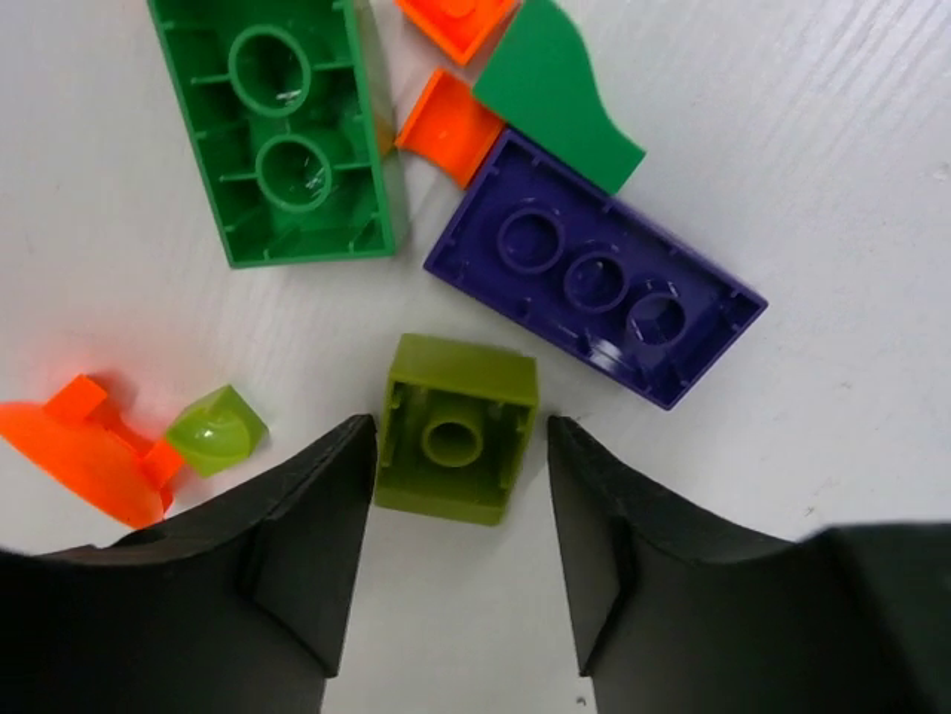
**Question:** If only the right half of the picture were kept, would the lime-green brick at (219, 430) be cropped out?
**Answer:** yes

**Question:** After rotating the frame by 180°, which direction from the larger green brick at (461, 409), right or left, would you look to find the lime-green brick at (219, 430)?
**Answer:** right

